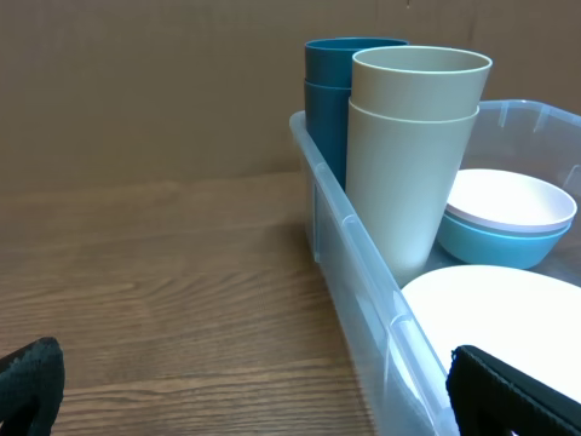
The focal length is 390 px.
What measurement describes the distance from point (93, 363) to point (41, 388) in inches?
9.81

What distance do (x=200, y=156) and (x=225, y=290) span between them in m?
0.279

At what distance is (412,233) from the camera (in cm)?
31.0

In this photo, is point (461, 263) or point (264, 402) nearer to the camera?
point (264, 402)

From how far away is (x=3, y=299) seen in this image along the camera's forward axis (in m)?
0.358

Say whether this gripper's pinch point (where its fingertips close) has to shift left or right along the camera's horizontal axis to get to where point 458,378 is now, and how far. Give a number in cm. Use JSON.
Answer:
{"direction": "right", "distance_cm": 4.8}

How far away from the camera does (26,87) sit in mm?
495

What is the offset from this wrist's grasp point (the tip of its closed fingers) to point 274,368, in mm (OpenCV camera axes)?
(-4, 80, 201)

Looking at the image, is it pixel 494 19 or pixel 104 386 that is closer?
pixel 104 386

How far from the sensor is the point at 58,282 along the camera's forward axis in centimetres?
38.1

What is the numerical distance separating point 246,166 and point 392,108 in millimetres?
378

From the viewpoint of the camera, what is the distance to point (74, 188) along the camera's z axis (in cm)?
57.5

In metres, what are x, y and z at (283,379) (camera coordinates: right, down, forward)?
(-0.005, 0.119, 0.288)

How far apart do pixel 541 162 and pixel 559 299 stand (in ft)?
0.599

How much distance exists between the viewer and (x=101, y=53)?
494 millimetres

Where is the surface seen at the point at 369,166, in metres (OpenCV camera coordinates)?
(0.056, -0.037, 0.287)

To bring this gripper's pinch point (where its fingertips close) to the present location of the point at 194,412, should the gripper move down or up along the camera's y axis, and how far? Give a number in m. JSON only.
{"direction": "down", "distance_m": 0.099}

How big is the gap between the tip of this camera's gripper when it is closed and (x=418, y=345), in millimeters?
80

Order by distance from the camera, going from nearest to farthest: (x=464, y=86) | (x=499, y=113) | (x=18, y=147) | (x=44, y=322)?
(x=464, y=86) → (x=44, y=322) → (x=499, y=113) → (x=18, y=147)

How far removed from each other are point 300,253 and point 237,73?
277mm

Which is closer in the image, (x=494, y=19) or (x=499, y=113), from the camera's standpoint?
(x=499, y=113)

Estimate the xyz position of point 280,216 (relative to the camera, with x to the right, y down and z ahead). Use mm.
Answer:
(-14, -2, 501)

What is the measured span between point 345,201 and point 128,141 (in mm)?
419

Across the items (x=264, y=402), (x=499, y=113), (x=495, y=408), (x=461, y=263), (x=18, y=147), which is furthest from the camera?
(x=18, y=147)

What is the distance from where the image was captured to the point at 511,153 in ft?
1.533

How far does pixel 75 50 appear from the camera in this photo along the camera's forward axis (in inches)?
19.13

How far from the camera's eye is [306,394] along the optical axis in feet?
0.909
